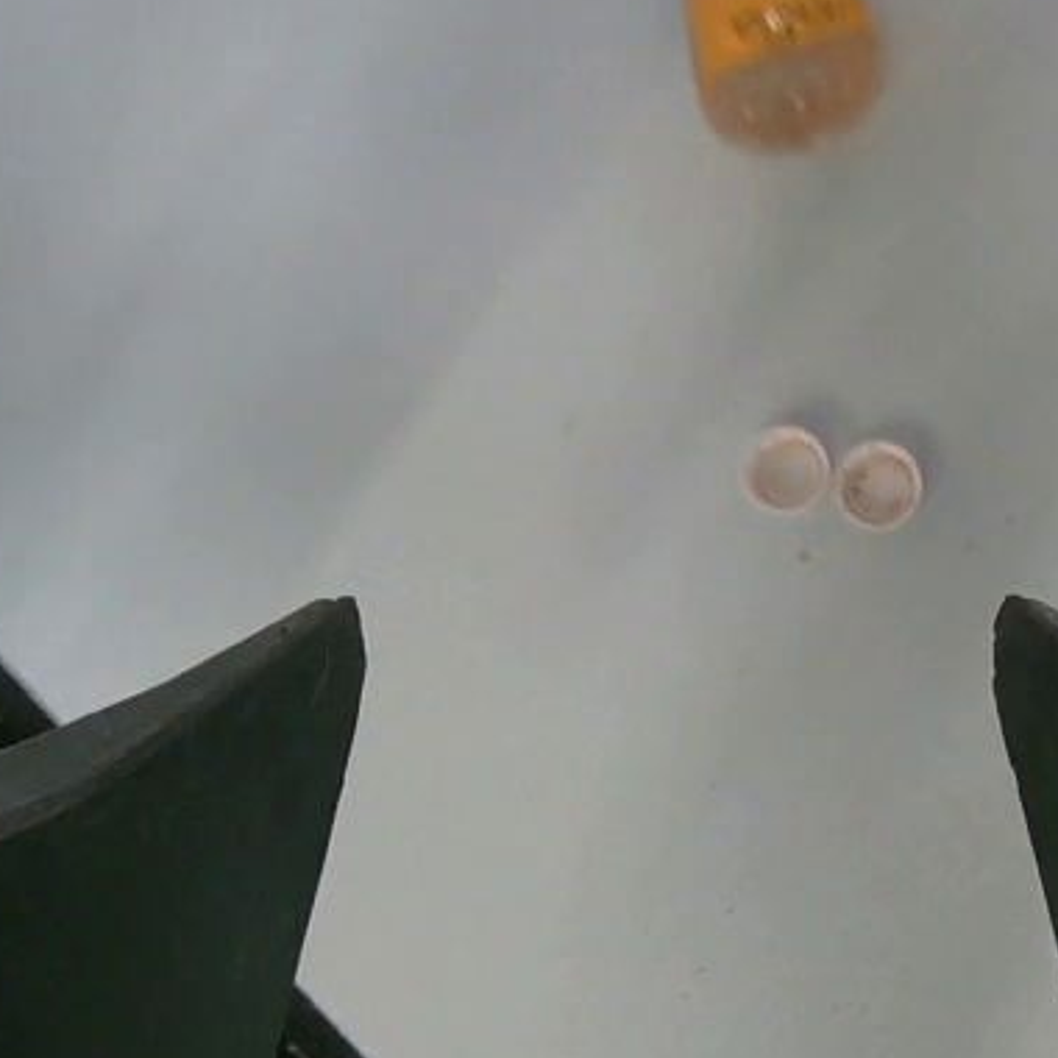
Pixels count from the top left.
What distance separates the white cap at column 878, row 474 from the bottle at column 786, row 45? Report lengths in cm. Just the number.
14.9
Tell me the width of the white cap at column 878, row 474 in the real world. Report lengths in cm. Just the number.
2.9
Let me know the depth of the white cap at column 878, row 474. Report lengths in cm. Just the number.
38.8
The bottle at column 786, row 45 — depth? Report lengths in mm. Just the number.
360
